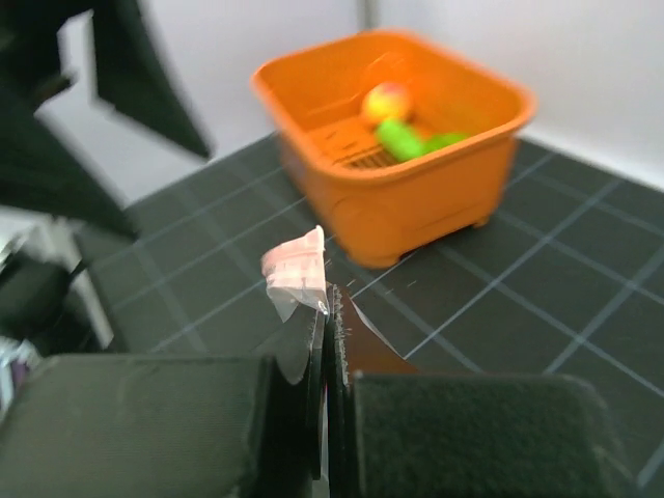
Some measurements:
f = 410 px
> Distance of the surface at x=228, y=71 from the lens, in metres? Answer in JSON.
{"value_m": 0.755}
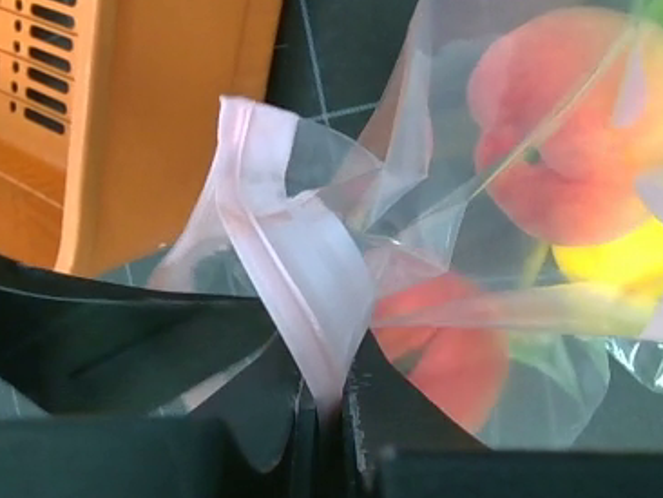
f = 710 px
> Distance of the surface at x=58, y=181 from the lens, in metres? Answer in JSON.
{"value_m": 0.533}
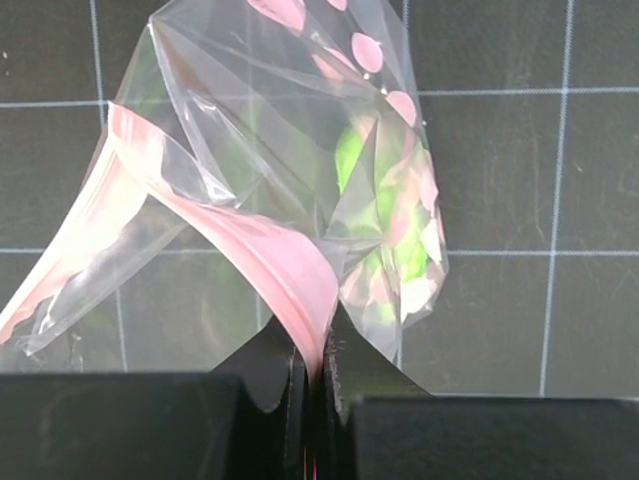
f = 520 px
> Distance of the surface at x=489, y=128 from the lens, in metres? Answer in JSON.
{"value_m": 0.344}
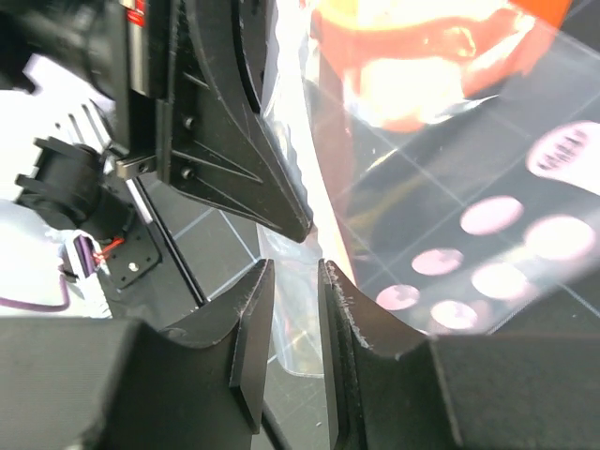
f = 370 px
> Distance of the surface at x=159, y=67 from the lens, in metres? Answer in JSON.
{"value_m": 0.158}
